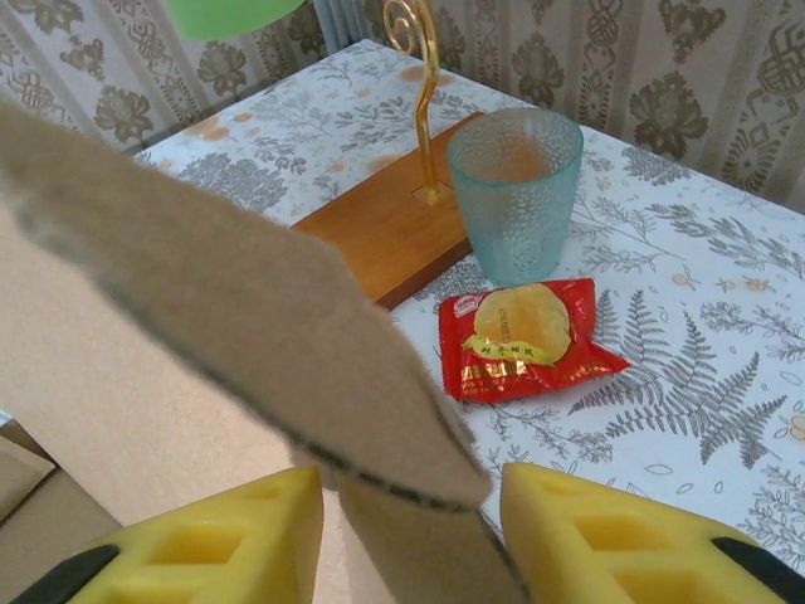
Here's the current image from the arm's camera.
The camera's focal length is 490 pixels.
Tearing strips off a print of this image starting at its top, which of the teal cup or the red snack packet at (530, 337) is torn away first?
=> the teal cup
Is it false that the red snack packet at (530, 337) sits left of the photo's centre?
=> yes
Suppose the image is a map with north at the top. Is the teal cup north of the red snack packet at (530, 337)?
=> yes
